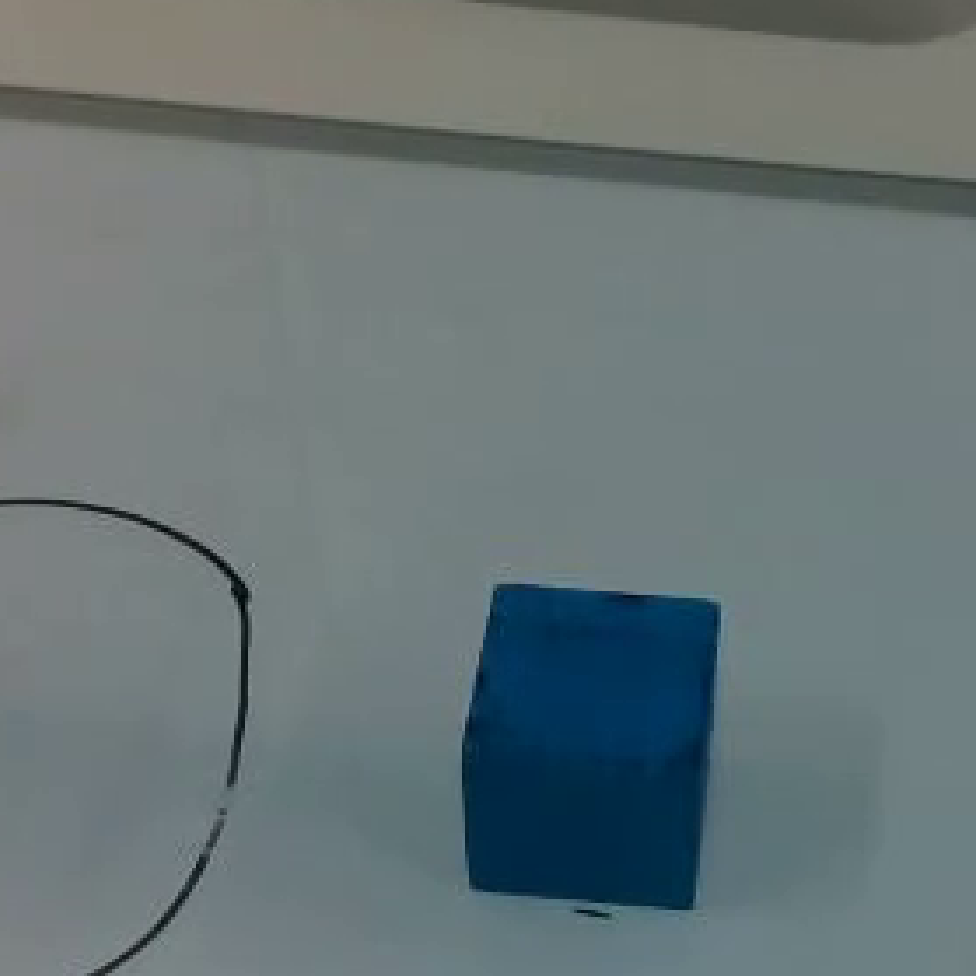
Prompt: 0.1 meters of clearance, enough for the blue cube seen at (589, 743)? Return a boolean.
Response: True

Prompt: If I'm looking through this camera, how far away is the blue cube seen at (589, 743)?
Response: Roughly 0.430 meters

